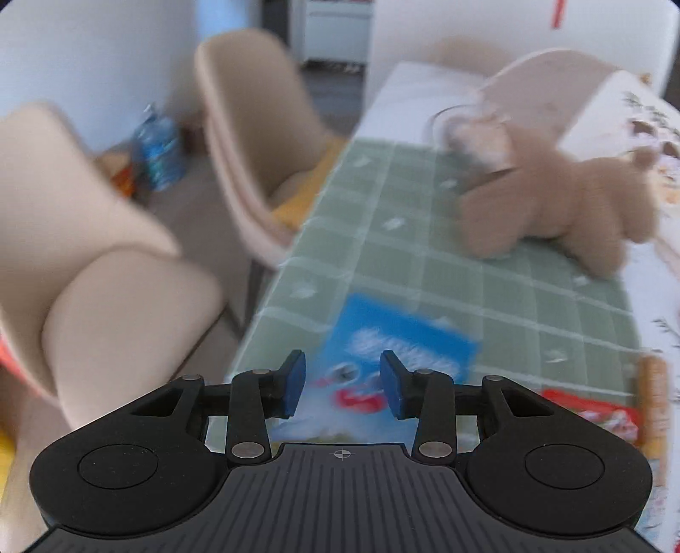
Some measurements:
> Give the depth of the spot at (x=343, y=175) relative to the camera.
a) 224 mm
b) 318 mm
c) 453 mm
b)
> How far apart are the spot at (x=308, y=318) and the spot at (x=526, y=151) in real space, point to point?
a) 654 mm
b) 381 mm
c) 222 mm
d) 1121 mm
c)
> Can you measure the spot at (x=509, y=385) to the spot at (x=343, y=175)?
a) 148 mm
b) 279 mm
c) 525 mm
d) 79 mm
b)
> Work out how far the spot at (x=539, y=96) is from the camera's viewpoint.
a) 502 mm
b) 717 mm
a)
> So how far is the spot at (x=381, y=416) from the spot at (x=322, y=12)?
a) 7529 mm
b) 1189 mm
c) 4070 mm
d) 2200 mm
c)
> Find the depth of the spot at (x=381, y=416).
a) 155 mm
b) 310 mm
a)
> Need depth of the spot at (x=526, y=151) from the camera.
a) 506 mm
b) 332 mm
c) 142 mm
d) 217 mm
d)
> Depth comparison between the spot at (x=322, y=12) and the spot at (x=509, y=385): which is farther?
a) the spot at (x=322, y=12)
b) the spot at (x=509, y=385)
a)
